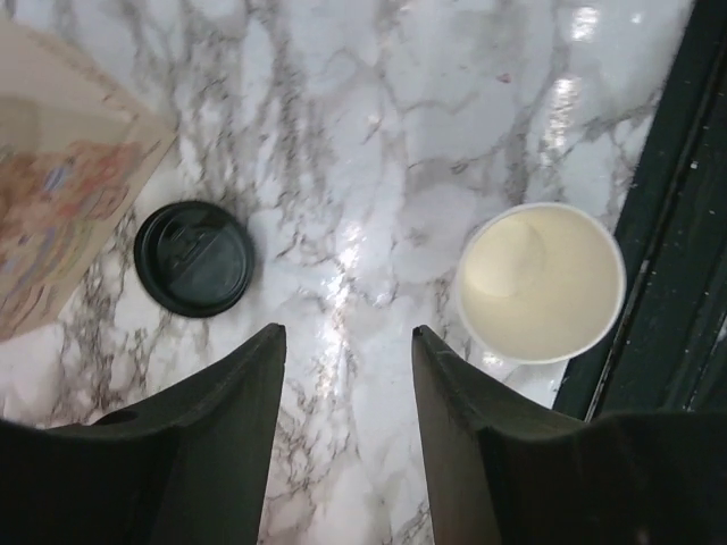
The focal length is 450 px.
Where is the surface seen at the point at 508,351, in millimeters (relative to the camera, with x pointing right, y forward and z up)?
(81, 255, -42)

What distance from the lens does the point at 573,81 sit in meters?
0.31

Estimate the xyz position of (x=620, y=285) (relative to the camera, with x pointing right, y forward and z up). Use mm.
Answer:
(133, 231, -4)

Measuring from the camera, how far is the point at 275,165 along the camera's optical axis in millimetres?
348

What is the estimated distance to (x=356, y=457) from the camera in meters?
0.39

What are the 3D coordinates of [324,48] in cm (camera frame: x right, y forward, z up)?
(-3.1, 32.8, 17.0)

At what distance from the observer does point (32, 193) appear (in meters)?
0.26

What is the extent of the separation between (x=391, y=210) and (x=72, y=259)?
0.26 metres

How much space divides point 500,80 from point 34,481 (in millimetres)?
346

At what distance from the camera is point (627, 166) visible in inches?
12.62

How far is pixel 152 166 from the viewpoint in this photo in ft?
1.16

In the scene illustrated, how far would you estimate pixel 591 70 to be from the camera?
12.26 inches

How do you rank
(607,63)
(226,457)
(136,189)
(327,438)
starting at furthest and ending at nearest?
(327,438) > (136,189) > (607,63) > (226,457)

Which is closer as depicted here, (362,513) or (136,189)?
(136,189)

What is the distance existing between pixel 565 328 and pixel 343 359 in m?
0.18

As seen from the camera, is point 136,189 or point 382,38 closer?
point 382,38

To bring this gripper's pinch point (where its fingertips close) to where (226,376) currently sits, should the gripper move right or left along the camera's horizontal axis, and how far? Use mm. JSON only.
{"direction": "left", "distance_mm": 24}

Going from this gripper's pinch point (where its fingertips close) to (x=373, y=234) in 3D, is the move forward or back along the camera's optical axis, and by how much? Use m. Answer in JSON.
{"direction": "forward", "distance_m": 0.201}

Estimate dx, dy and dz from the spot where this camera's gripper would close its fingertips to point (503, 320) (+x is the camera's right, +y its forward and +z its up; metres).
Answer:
(0.105, 0.170, -0.012)

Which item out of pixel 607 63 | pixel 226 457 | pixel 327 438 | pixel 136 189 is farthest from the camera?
pixel 327 438

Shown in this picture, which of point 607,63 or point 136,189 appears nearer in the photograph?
point 607,63

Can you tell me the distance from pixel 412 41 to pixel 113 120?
210 millimetres

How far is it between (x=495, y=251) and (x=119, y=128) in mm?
276

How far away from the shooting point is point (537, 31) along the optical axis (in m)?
0.31

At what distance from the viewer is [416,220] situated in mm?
344

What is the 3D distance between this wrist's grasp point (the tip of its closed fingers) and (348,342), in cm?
22.3

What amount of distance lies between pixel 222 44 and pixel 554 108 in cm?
25.2
